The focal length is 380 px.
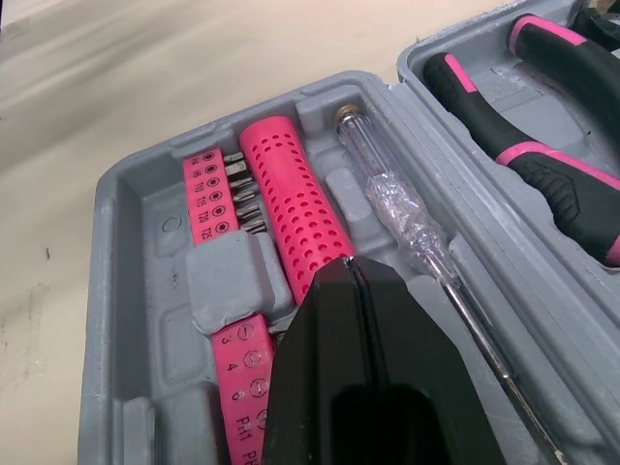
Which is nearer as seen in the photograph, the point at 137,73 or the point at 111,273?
the point at 111,273

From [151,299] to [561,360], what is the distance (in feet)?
0.394

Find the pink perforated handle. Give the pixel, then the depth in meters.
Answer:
[292, 207], 0.125 meters

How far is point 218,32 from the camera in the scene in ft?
0.844

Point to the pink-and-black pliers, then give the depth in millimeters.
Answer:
[542,165], 113 millimeters

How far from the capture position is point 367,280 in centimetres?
8.6

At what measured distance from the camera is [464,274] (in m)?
0.102

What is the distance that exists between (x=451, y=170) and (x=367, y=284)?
0.182 feet

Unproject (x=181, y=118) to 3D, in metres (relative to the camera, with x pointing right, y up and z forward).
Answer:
(-0.072, 0.062, 0.205)

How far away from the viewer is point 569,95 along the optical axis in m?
0.137

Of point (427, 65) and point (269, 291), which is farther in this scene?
point (427, 65)

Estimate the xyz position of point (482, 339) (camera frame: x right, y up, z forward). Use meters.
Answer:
(0.041, -0.026, 0.093)

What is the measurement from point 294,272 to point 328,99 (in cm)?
7.7

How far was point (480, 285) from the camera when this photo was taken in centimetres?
9.9

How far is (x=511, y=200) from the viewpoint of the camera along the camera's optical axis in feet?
0.356

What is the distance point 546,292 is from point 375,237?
49mm

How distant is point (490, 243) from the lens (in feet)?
0.334

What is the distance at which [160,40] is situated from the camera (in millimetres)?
271

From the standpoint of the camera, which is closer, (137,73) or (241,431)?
(241,431)
